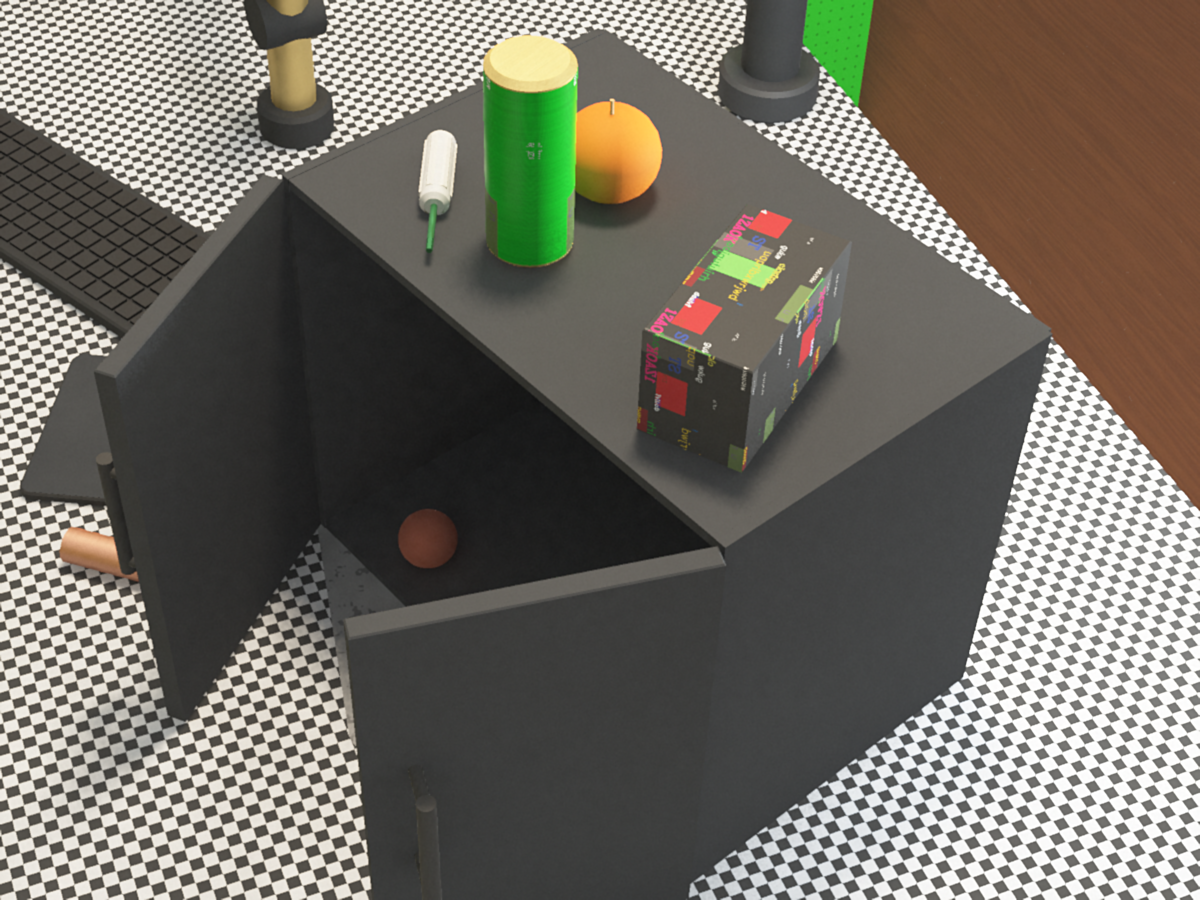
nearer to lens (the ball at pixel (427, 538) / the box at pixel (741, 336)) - the box
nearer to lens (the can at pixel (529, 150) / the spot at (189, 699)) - the can at pixel (529, 150)
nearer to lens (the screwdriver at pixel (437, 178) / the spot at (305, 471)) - the screwdriver at pixel (437, 178)
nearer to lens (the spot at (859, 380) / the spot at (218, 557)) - the spot at (859, 380)
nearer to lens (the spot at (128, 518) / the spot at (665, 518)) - the spot at (128, 518)
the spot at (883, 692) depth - 1.29 m
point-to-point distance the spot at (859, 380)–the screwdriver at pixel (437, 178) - 0.29 m
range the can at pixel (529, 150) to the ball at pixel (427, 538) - 0.38 m
